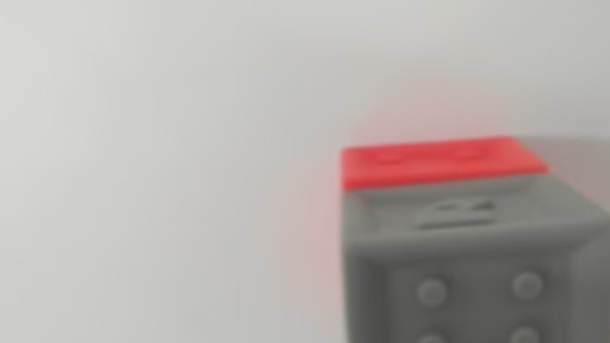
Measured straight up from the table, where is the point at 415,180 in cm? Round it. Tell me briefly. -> The point at 415,180 is 5 cm above the table.
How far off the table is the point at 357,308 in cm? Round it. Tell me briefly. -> The point at 357,308 is 10 cm above the table.
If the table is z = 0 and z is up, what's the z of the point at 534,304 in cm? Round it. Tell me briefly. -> The point at 534,304 is 10 cm above the table.
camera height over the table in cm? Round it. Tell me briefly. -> The camera is 27 cm above the table.
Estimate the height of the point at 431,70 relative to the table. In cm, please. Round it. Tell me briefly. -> Measured up from the table, the point at 431,70 is at 0 cm.
